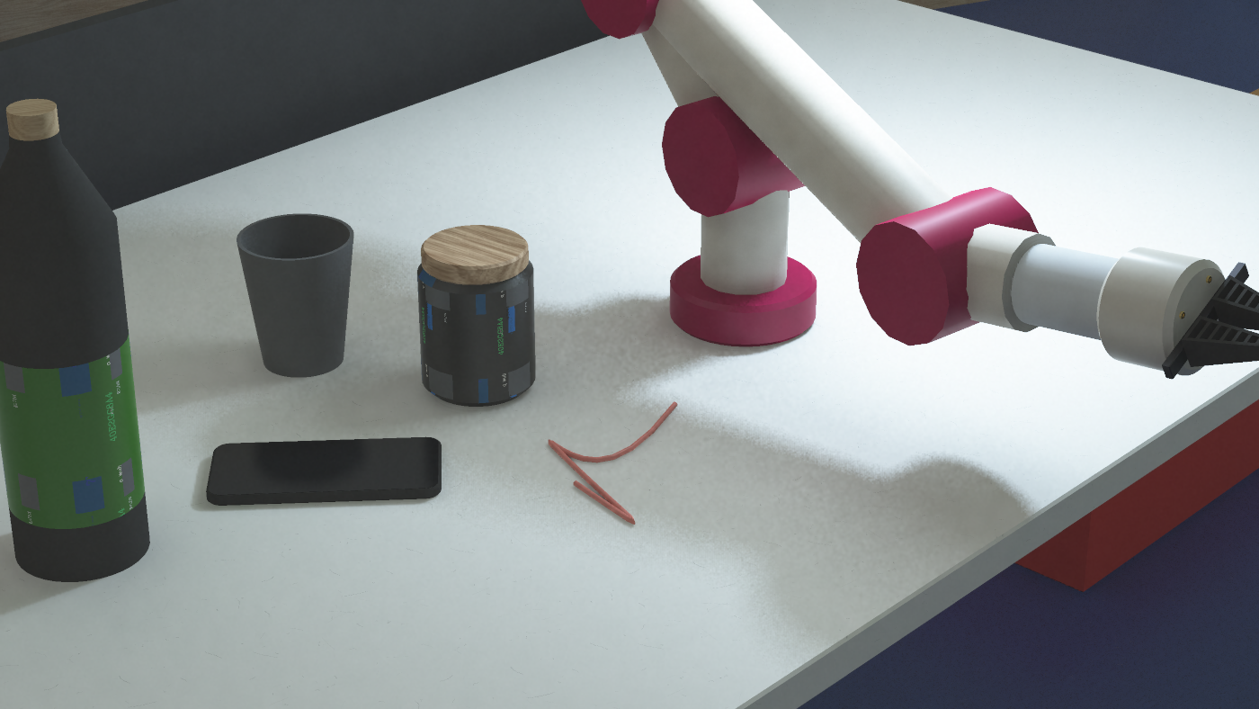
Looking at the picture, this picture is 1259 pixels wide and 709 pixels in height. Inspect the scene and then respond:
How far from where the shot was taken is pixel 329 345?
1.824 meters

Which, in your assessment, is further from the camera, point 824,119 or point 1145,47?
point 1145,47

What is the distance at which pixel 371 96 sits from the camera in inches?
93.41

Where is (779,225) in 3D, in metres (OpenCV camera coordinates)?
(0.116, -0.100, 1.865)

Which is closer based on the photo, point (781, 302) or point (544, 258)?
point (781, 302)

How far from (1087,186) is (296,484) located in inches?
33.43

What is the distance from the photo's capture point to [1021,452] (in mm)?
1723

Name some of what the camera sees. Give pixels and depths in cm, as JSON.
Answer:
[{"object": "bottle", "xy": [65, 364], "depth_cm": 149.8}, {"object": "phone", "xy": [325, 471], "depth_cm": 168.2}]

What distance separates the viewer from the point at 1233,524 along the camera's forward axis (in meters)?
3.389

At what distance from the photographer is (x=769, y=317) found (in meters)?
1.863

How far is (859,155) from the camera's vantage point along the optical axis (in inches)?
67.19

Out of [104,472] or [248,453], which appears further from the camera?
[248,453]

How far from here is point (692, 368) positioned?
1.842 m

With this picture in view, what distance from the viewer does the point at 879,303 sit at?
1.678 m

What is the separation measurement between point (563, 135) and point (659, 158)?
0.108m

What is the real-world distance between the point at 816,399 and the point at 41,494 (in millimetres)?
578

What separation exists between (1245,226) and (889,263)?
21.95 inches

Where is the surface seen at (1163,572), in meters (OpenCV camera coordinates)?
(0.724, 0.296, 3.273)
